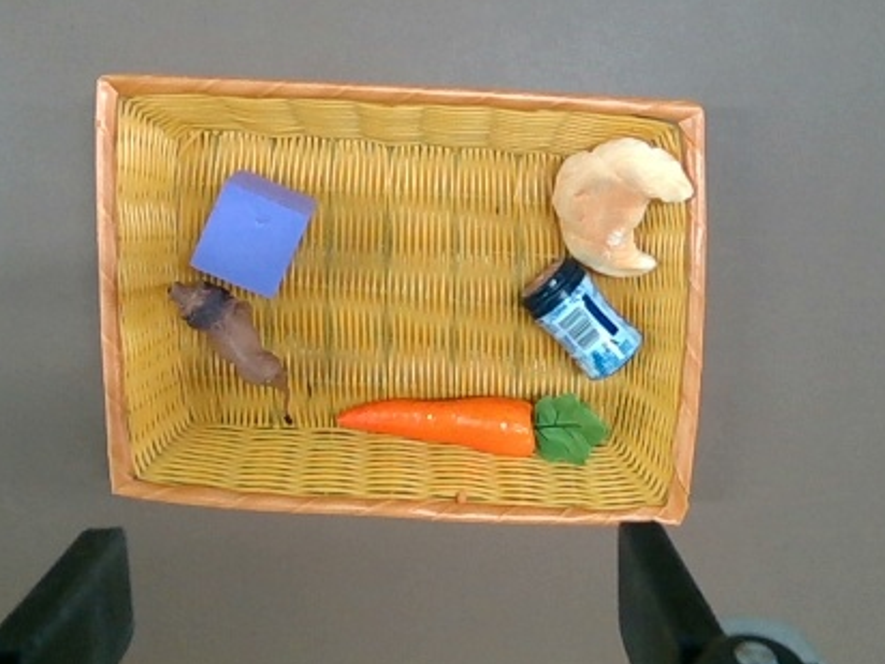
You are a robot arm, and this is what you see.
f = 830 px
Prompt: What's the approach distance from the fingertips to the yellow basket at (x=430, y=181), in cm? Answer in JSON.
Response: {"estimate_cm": 43.1}

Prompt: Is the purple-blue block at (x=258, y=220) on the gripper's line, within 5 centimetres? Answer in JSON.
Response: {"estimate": false}

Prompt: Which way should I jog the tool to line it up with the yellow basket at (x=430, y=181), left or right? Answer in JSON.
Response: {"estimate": "right"}

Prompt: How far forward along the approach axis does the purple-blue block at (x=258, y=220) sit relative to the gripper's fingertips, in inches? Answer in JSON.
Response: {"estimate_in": 14.7}

